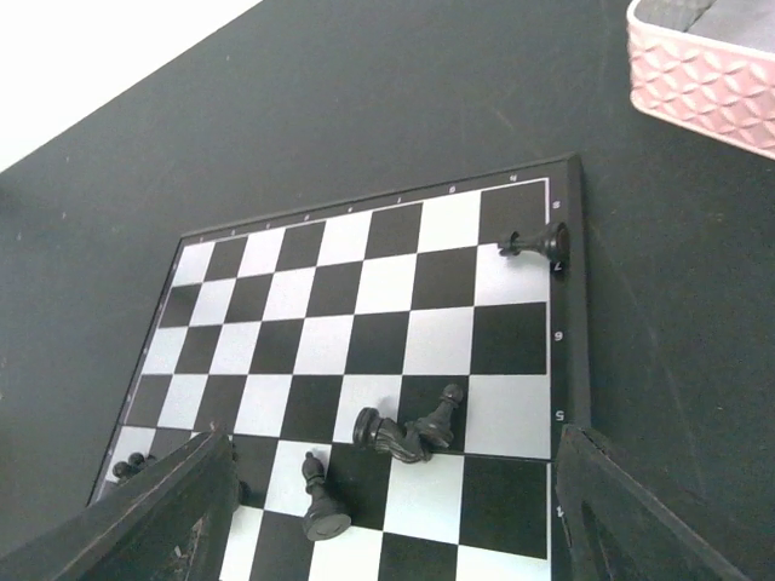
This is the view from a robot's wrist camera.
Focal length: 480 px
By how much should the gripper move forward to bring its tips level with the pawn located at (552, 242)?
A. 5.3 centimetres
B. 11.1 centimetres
B

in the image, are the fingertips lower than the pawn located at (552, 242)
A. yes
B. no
A

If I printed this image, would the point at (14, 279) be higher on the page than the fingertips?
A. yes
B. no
A

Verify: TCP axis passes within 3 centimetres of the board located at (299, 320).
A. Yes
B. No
B

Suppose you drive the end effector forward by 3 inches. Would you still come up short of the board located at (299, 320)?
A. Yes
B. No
A

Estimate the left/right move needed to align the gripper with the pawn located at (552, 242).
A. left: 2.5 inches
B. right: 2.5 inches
B

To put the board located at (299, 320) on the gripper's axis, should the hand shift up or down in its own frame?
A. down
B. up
A

